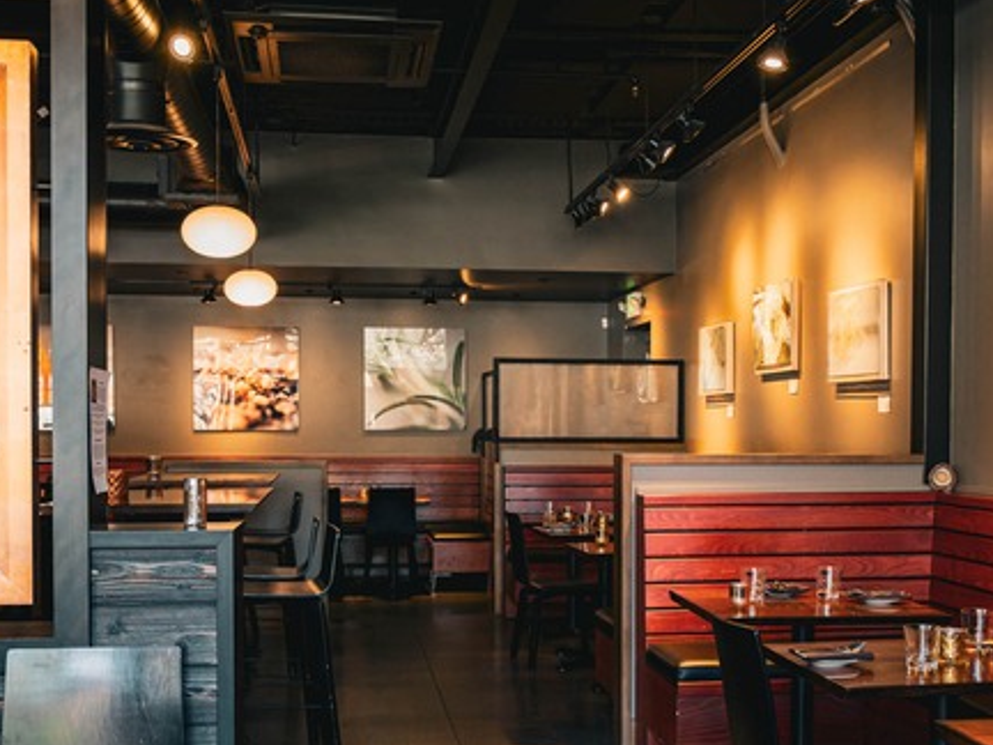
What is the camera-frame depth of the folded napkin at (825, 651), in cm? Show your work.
Edge pixels: (789, 652), (872, 651)
Physical span across the view ≈ 24.6 cm
Span in the image = √((872 − 789)² + (652 − 651)²) = 83 px
Focal length ≈ 1180 px
Depth = focal length × physical span / span in the image = 1180 × 24.6 / 83 = 349.7 cm
